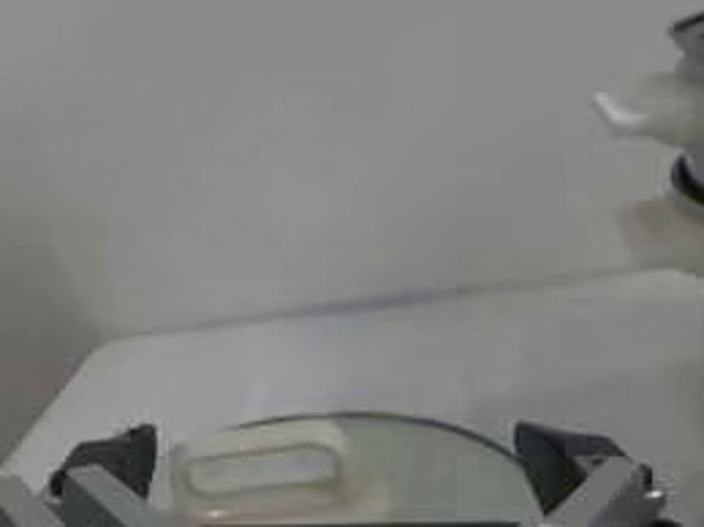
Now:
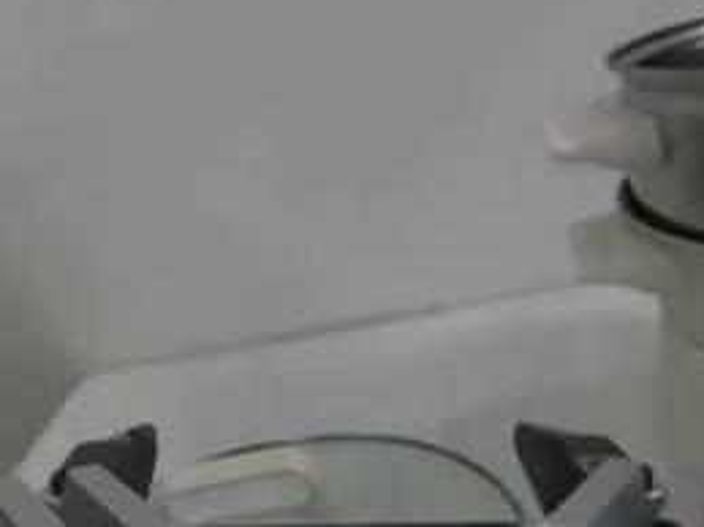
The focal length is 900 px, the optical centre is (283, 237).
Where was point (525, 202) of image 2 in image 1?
[562, 184]
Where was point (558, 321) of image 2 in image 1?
[590, 308]
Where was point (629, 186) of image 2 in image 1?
[684, 165]
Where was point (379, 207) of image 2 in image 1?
[410, 182]
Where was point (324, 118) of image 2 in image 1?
[359, 87]
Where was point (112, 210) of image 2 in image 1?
[137, 172]
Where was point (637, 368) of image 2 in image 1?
[673, 358]
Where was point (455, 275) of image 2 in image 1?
[484, 256]
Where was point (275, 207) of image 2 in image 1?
[304, 177]
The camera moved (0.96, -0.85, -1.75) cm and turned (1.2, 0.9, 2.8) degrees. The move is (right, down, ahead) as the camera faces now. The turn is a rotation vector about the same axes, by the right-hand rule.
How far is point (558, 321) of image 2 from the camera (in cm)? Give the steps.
Same point in image 1: (590, 308)
Lens distortion: small
With the camera's turn undone = (590, 308) rotated by (-1.2, -0.9, -2.8) degrees = (578, 312)
Parallax in x = 578 - 558 = 20 px
Pixels from centre = 578 - 283 = 295 px
Depth = (focal length × move right - pixels from centre × move ahead) / parallax = (900 × 0.96 - 295 × (-1.75)) / 20 = (864 - (-516.25)) / 20 = 1380.25 / 20 = 69.0 cm
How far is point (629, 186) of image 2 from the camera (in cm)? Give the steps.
Same point in image 1: (684, 165)
Lens distortion: small
With the camera's turn undone = (684, 165) rotated by (-1.2, -0.9, -2.8) degrees = (663, 165)
Parallax in x = 663 - 629 = 34 px
Pixels from centre = 663 - 283 = 380 px
Depth = (focal length × move right - pixels from centre × move ahead) / parallax = (900 × 0.96 - 380 × (-1.75)) / 34 = (864 - (-665)) / 34 = 1529 / 34 = 45.0 cm
